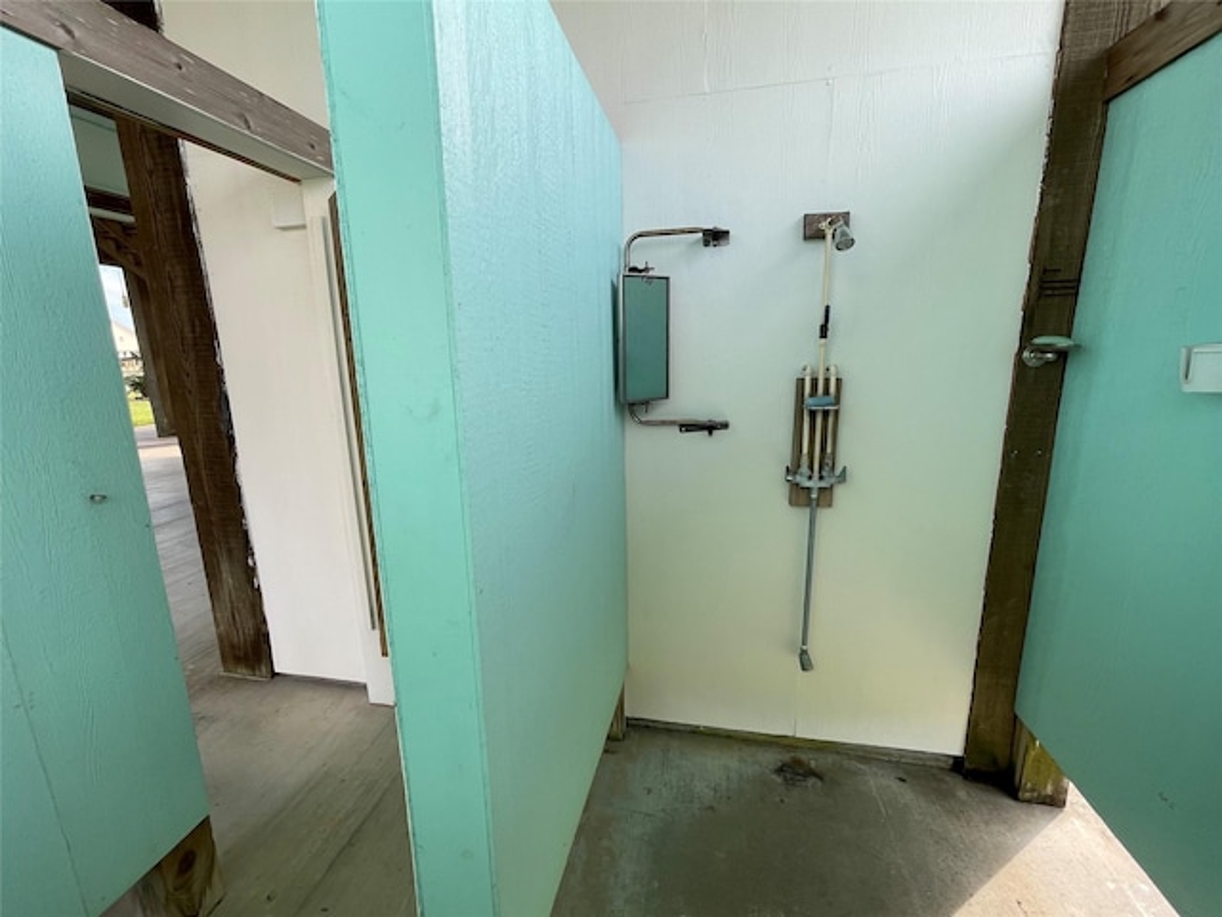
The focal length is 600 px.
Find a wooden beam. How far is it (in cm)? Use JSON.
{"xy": [197, 390], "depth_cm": 256.0}
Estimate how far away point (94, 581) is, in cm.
149.8
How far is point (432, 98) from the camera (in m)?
0.95
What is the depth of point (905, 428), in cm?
206.7
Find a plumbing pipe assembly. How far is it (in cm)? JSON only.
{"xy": [820, 411], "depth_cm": 207.1}
